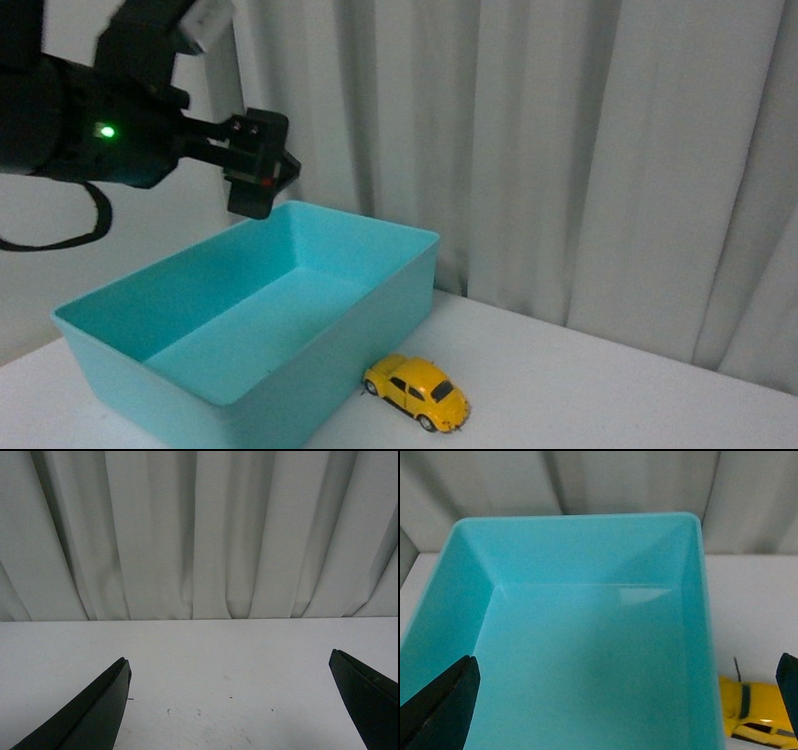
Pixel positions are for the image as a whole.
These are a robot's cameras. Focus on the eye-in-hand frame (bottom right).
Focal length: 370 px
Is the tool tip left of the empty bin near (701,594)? Yes
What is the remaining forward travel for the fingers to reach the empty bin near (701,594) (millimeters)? 174
